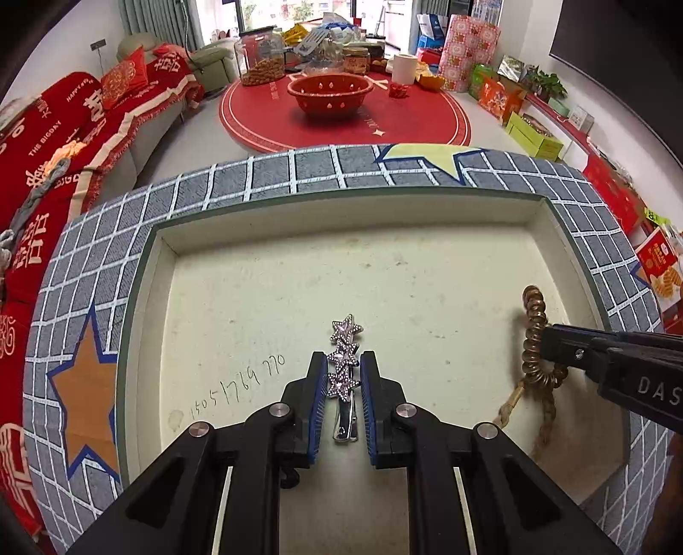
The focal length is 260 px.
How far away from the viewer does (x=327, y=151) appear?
0.715 ft

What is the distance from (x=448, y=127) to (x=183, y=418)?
64.2 centimetres

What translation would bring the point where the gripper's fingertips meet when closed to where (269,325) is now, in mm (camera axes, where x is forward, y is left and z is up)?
(8, 41, 17)

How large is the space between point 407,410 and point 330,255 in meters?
0.107

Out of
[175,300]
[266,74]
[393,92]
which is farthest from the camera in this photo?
[266,74]

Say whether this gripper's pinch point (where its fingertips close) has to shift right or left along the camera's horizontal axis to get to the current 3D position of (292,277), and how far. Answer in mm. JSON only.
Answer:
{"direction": "left", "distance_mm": 30}

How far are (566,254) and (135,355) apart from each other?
0.285m

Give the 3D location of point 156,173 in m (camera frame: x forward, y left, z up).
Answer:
(1.092, 1.056, 0.670)

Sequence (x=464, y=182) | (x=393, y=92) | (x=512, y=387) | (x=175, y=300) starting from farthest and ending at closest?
(x=393, y=92), (x=464, y=182), (x=175, y=300), (x=512, y=387)

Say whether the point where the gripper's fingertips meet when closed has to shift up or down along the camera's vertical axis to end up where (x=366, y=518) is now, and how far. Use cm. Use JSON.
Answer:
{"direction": "down", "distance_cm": 7.5}

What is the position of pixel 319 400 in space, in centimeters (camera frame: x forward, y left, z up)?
(8.7, 0.9, -3.8)

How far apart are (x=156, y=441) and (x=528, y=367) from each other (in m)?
0.213

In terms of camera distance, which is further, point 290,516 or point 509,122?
point 509,122

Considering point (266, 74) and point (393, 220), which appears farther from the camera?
point (266, 74)

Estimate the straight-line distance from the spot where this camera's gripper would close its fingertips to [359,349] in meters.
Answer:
0.010

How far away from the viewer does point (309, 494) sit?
3.89 inches

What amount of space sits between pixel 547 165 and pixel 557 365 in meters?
0.271

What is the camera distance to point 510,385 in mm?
121

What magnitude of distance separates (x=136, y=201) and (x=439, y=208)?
0.283 m

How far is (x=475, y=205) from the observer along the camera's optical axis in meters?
0.157

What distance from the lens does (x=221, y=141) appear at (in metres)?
1.190

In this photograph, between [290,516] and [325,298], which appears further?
[325,298]

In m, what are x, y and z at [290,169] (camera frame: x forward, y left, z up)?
(0.209, 0.047, 0.107)

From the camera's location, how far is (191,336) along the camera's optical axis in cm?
13.6

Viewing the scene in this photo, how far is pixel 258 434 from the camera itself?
0.207 feet

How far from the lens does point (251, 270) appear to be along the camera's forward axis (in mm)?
155

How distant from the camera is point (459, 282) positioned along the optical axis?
15.1cm
